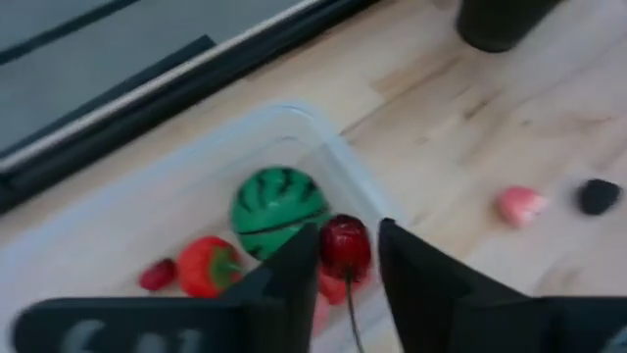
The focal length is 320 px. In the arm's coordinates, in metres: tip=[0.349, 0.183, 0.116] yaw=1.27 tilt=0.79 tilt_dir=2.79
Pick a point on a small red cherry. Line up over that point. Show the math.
Small red cherry: pixel (345, 245)
Going straight down, the gripper lands at: (346, 234)
Error right in the image ≈ -0.001 m
Error up in the image ≈ -0.006 m
Image right, in the arm's axes = (cos(yaw), sin(yaw)) = (cos(1.27), sin(1.27)) = (0.296, 0.955)
Image up, in the arm's axes = (-sin(yaw), cos(yaw)) = (-0.955, 0.296)
Move = error right × image right + error up × image up = -0.001 × (0.296, 0.955) + (-0.006) × (-0.955, 0.296) = (0.005, -0.003) m
New position = tip + move = (0.349, 0.183) + (0.005, -0.003) = (0.354, 0.180) m
Length of the move = √(0.005² + (-0.003)²) = 0.006 m
Lined up already (within 0.02 m)? 0.006 < 0.02, so yes
